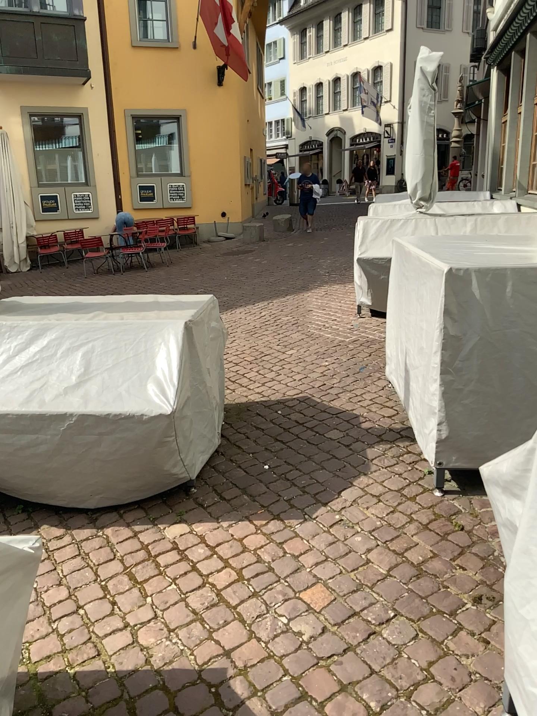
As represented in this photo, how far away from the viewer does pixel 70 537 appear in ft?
8.66

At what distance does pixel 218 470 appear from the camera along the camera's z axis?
10.2 ft

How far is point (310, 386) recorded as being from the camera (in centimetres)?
405

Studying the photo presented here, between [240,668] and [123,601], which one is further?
[123,601]

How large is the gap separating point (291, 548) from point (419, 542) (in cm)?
50

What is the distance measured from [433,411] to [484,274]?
62 centimetres

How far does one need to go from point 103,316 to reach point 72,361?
0.89 feet

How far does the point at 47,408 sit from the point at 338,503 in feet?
4.42

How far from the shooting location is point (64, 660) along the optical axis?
1945 millimetres

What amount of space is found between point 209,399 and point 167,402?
56 centimetres

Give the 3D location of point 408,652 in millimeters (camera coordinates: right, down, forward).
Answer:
(431, 922, 1821)

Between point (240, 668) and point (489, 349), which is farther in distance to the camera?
point (489, 349)

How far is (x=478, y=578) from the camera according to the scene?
6.91ft

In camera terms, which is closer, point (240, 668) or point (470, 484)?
point (240, 668)

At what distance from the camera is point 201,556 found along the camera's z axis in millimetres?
2393

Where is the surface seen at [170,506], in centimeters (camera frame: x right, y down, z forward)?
(-45, 73, 280)

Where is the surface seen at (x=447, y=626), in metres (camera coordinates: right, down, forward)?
(0.58, 0.88, 1.91)

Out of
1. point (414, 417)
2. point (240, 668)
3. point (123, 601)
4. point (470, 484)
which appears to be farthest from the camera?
point (414, 417)

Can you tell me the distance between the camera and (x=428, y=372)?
2.65 m

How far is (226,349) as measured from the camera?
4.92 m

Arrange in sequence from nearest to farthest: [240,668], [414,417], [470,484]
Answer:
1. [240,668]
2. [470,484]
3. [414,417]

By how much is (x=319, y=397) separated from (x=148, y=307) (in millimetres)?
1392

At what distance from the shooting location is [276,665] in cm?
182
